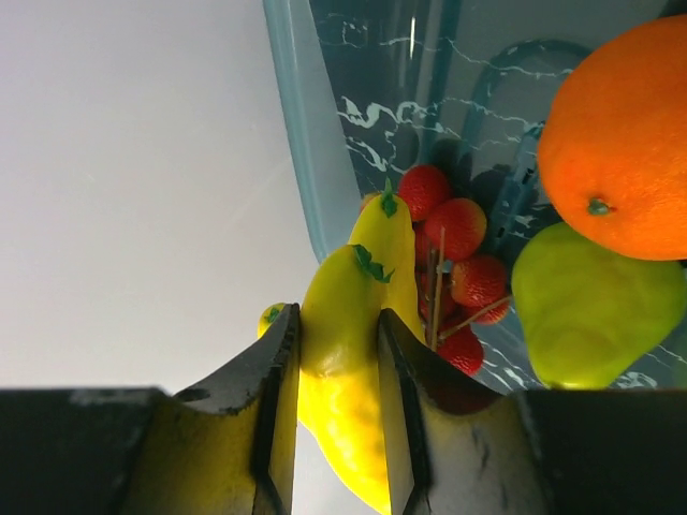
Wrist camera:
the surface at (x=427, y=296) camera range (centimeters): 28
range to the surface at (x=408, y=474) (centimeters): 9
camera depth of the surface at (x=440, y=39) (centimeters): 23
camera range to the surface at (x=623, y=278) (centimeters): 17
closer: the surface at (x=619, y=353) or the surface at (x=364, y=300): surface at (x=364, y=300)
the surface at (x=350, y=341) depth from viewpoint (centimeters): 13
straight-line distance the surface at (x=350, y=341) to the surface at (x=623, y=278) (centimeters): 12
